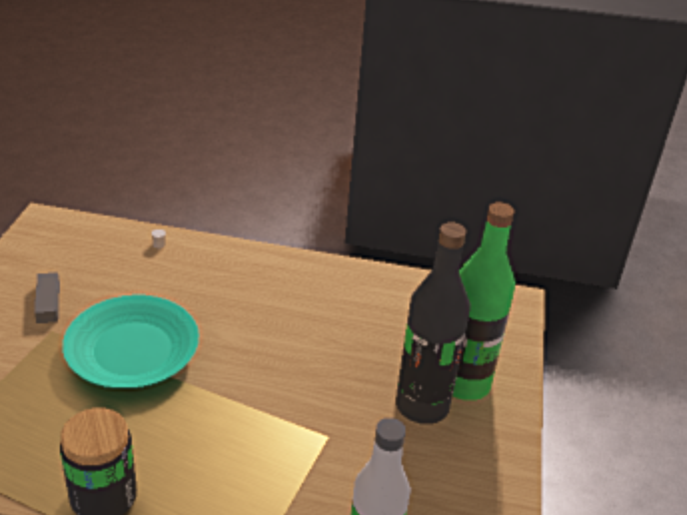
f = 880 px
<question>Which is closer to the camera if you compare the bottle seen at 434,334 and pixel 404,254?</question>
<answer>bottle seen at 434,334</answer>
<question>Say the depth of the block seen at 46,298. Answer in m. Just the number.</question>
<answer>1.33</answer>
<question>If I'm looking through this camera, how far away is the jar seen at 98,464? Answer in m. Just the number.</question>
<answer>0.99</answer>
<question>Using depth, how far is the jar seen at 98,464 from the bottle seen at 434,334? Answer in m. Just the number.</question>
<answer>0.44</answer>
<question>Looking at this photo, what's the depth of pixel 132,356? Answer in m. Just the number.</question>
<answer>1.27</answer>
